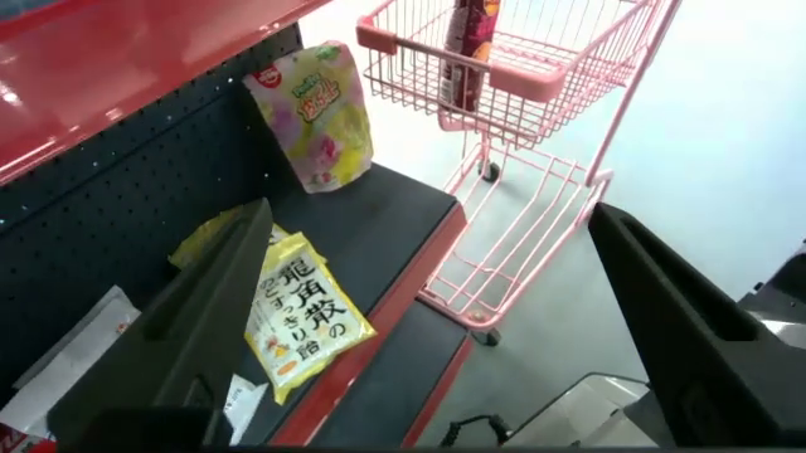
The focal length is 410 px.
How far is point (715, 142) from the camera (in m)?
1.463
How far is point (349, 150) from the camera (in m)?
0.645
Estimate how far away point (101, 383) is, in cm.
6.8
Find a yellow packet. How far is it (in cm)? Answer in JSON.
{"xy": [306, 325], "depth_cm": 48.8}
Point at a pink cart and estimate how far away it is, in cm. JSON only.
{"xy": [542, 82], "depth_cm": 47.2}
